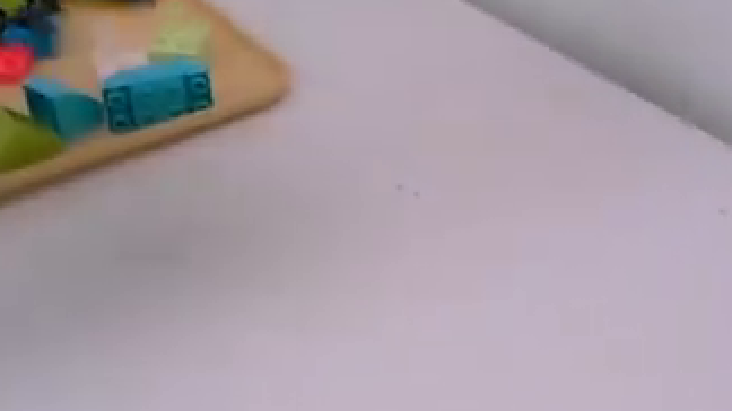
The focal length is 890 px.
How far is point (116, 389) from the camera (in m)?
0.372
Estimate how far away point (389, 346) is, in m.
0.393
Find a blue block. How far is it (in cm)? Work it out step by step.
Position in the image: (157, 93)
Edge pixels: (105, 106), (208, 80)
Apparent size = √((208 - 105)² + (106 - 80)²) = 106 px
Physical size ≈ 6.1 cm
Depth = focal length × physical size / apparent size = 890 × 6.1 / 106 = 51.2 cm
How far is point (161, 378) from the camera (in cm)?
37.7
